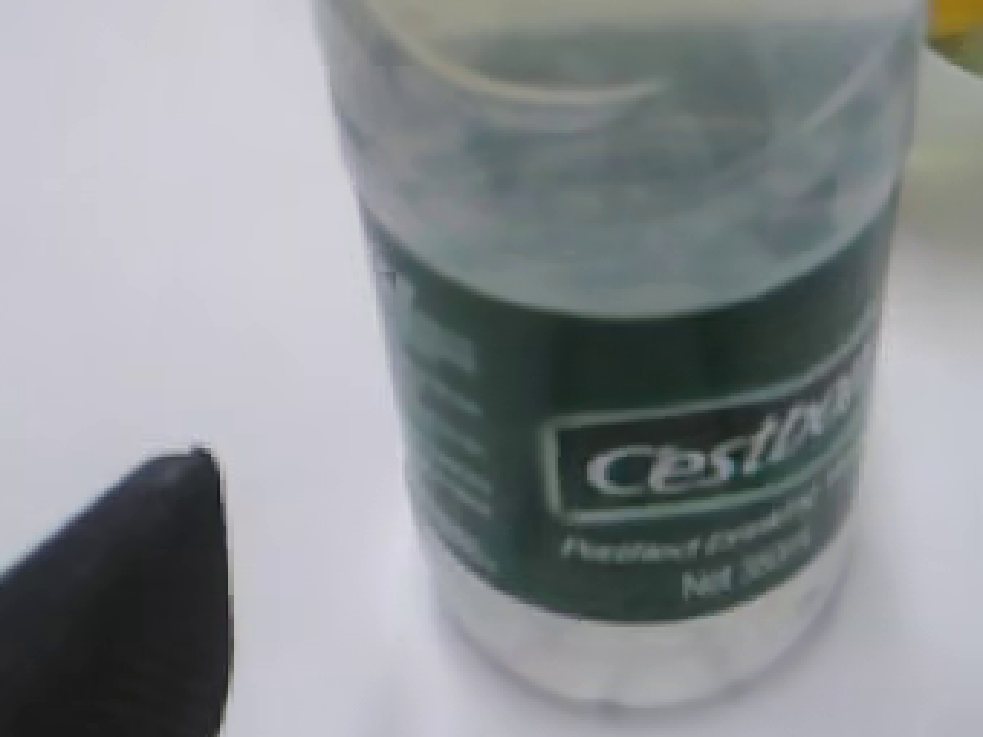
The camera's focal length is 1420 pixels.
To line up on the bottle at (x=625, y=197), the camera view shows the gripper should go up.
